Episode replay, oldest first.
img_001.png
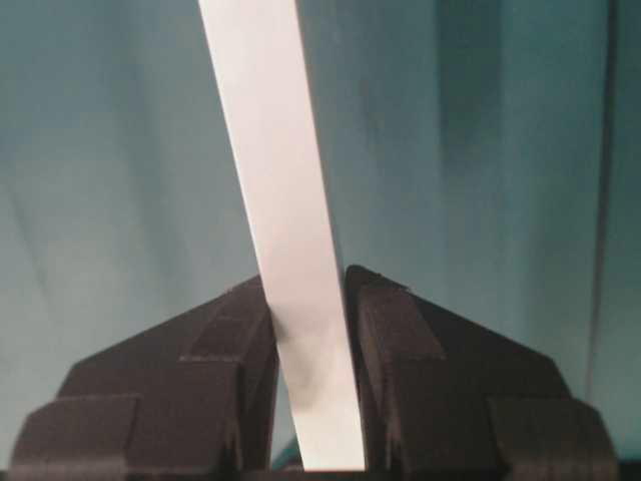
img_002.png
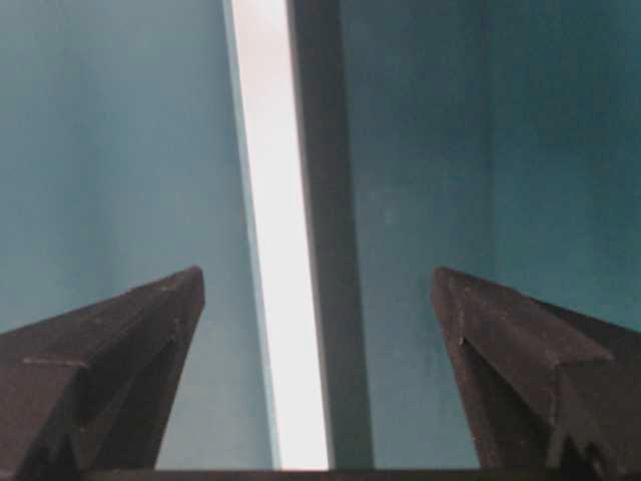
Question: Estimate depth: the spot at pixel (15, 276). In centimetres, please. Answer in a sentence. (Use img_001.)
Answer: It's 38.3 centimetres away.

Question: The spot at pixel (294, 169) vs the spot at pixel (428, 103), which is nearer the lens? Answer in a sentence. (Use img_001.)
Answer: Pretty sure it's the spot at pixel (294, 169).

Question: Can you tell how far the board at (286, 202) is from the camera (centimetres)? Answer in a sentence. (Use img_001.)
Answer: I'd say 12.4 centimetres.

